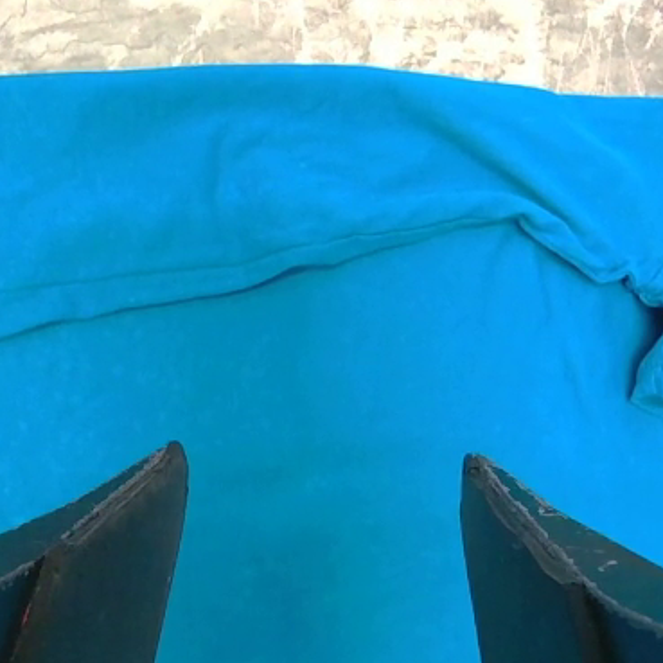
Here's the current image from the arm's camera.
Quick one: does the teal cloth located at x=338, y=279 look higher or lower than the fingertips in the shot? Higher.
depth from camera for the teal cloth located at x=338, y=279 Roughly 12.0 inches.
